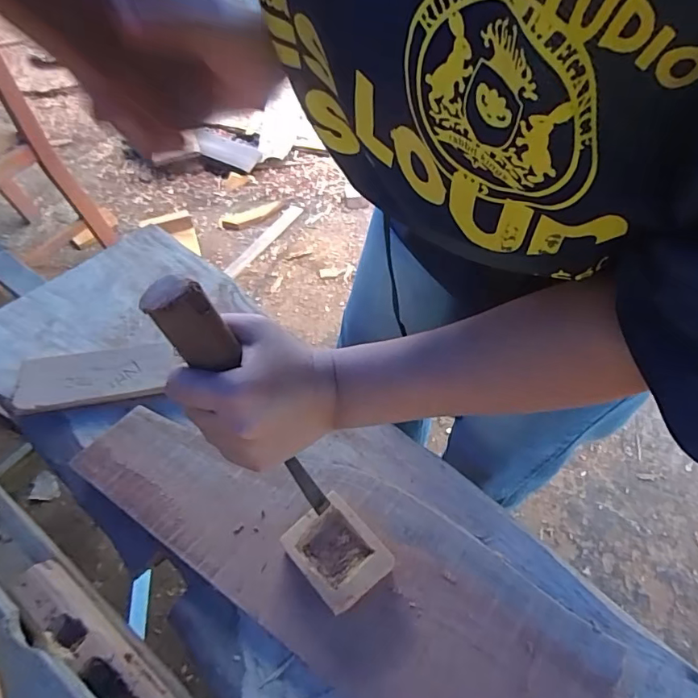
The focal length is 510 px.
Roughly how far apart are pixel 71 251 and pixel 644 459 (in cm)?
179.4

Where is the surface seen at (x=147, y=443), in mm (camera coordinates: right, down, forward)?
(-204, 96, 559)

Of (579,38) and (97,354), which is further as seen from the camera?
(97,354)

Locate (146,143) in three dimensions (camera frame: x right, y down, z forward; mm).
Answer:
(-107, -111, 278)

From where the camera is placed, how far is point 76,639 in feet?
1.555

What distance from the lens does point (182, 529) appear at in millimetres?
504

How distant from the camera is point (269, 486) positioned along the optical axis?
0.518 m

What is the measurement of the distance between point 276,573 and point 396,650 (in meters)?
0.122

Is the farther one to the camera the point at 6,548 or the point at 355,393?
the point at 6,548

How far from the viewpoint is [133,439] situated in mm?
563

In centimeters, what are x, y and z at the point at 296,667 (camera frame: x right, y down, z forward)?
(-4.0, 26.3, 44.5)

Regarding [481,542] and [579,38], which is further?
[481,542]

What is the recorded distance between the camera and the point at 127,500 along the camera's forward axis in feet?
1.729

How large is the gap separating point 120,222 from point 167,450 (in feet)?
4.925

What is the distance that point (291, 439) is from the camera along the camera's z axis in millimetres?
347

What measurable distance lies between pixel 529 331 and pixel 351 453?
0.279m

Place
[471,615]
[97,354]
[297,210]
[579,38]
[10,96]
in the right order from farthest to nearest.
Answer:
1. [297,210]
2. [10,96]
3. [97,354]
4. [471,615]
5. [579,38]

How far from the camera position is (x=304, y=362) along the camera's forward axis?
0.339m

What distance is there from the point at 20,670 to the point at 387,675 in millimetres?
276

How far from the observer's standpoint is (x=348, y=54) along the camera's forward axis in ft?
0.705

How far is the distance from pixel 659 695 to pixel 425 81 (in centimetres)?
49.7

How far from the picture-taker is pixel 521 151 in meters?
0.160

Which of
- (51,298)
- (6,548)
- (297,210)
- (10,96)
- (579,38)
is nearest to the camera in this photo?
(579,38)
